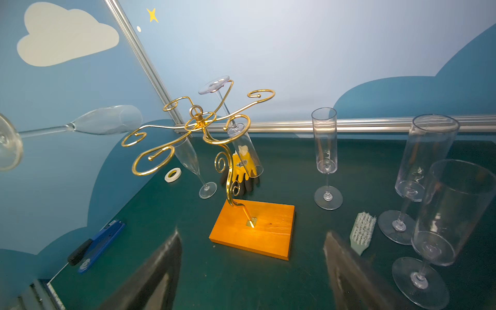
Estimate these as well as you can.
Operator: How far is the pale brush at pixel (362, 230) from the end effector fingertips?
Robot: My estimate: 15.5in.
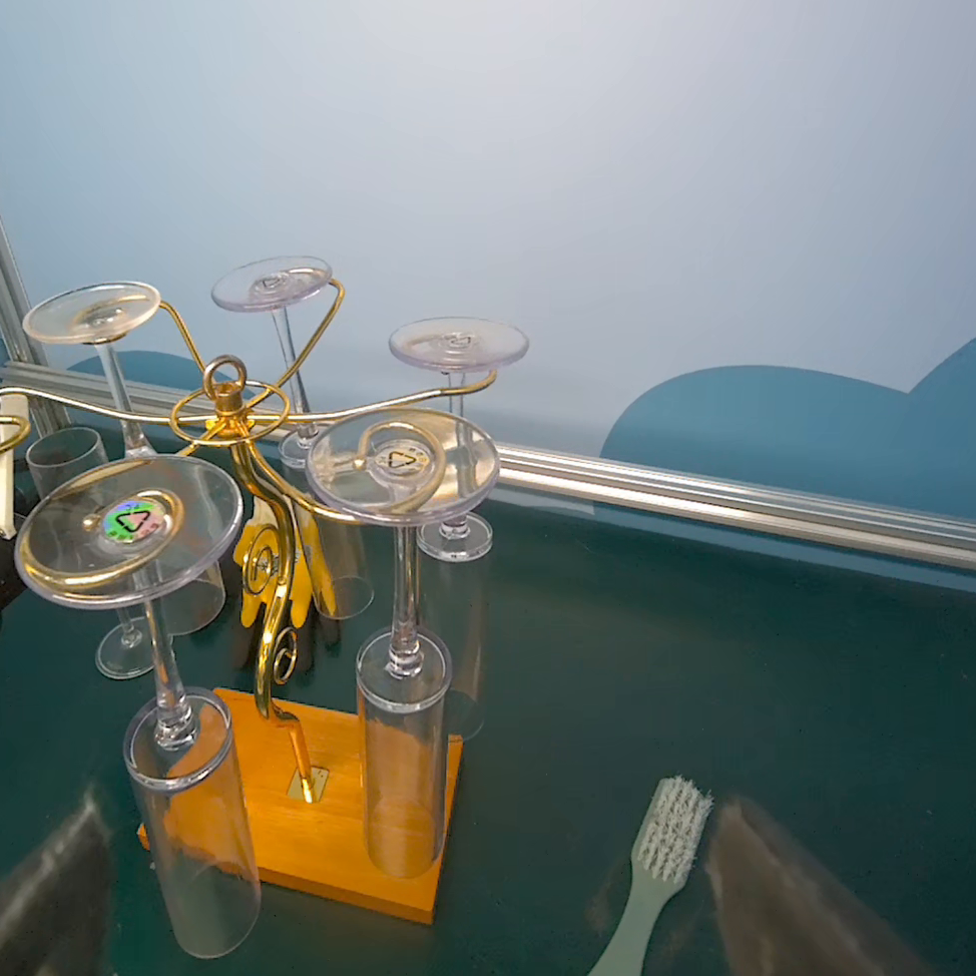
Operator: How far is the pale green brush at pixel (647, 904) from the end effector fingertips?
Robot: My estimate: 17.2in.
